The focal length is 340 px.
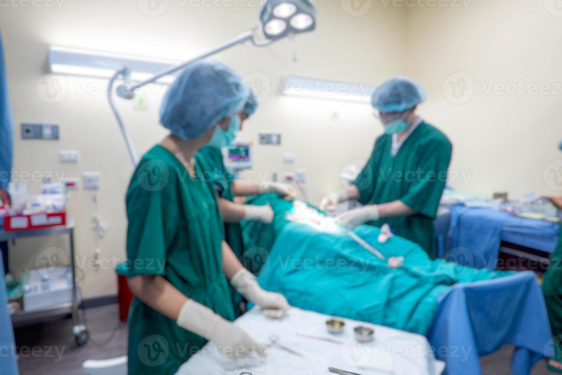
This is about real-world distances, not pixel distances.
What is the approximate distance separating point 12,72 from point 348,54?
3338mm

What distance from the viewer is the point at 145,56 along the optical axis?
2971 mm

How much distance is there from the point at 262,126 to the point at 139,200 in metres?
2.83

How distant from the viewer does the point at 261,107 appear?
3.70 meters

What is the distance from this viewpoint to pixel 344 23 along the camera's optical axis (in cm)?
404

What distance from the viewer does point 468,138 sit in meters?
3.96

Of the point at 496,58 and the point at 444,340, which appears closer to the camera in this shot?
the point at 444,340

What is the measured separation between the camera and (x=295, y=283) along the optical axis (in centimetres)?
172

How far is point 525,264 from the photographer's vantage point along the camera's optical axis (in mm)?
2979

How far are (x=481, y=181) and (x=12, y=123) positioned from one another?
4.38 metres

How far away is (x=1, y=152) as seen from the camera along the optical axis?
2176 mm

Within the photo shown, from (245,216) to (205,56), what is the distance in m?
0.97

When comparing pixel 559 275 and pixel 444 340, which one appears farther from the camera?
pixel 559 275

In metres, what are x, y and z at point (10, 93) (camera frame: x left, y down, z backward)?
(2.11, -0.73, -2.64)

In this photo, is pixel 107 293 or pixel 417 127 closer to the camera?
pixel 417 127

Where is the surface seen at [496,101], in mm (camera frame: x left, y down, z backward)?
(-2304, -918, -3617)

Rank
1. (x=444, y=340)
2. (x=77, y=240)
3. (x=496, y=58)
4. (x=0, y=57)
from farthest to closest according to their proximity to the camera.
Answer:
(x=496, y=58), (x=77, y=240), (x=0, y=57), (x=444, y=340)

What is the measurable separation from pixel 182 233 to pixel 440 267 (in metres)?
1.22

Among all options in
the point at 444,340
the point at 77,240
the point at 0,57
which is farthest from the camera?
the point at 77,240

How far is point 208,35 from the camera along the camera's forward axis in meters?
3.30

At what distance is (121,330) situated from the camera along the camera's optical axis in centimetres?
272

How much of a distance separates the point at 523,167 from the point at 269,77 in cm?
277

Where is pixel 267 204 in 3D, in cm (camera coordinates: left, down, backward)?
(10, 12, -245)
